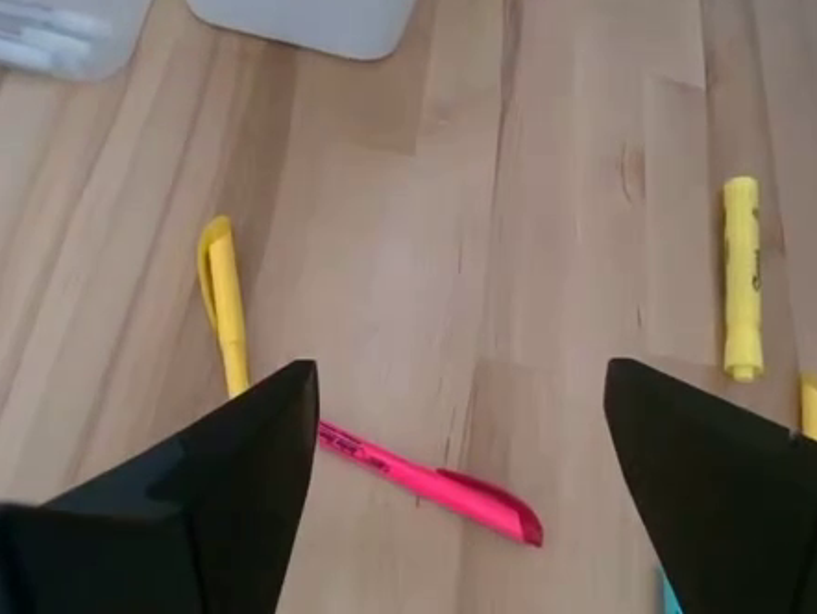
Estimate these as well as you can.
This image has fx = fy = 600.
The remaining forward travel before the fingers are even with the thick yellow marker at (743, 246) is 224 millimetres.
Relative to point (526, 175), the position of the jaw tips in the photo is lower.
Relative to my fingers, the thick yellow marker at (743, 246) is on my right.
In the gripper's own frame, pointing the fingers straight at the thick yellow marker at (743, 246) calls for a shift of 173 millimetres to the right and 37 millimetres down.
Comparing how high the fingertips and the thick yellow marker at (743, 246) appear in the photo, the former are lower.
